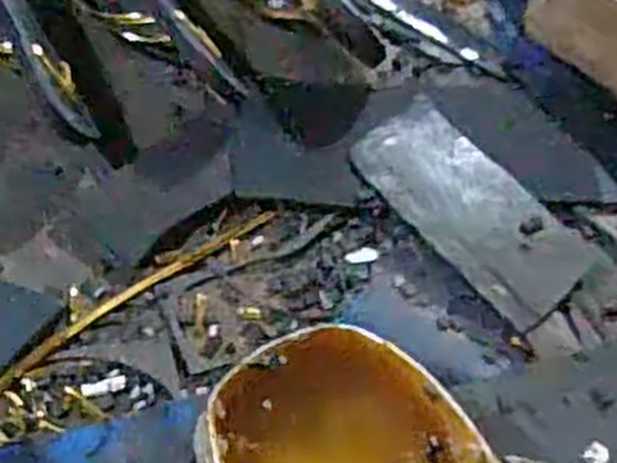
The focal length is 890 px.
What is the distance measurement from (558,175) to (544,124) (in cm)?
4.0

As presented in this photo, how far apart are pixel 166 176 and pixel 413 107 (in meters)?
0.194

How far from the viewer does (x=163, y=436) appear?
56.8 centimetres

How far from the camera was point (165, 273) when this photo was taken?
0.625m

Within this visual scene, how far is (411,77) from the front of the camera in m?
0.729

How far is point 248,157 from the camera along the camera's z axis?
0.666 metres

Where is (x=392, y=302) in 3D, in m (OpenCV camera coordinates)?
(0.054, 0.051, 0.647)

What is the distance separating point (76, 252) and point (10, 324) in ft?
0.233

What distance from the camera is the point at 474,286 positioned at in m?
0.654

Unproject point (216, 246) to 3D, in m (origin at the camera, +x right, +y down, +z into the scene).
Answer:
(-0.067, 0.011, 0.641)

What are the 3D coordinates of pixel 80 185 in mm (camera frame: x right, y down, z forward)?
(-166, -34, 641)

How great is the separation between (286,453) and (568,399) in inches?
8.40

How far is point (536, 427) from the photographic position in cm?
61.0

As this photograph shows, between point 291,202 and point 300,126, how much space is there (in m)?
0.060

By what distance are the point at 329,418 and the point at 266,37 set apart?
1.103ft

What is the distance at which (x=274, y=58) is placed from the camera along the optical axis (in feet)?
2.342

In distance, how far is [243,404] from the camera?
49.9 cm

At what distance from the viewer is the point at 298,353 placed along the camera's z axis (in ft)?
1.682
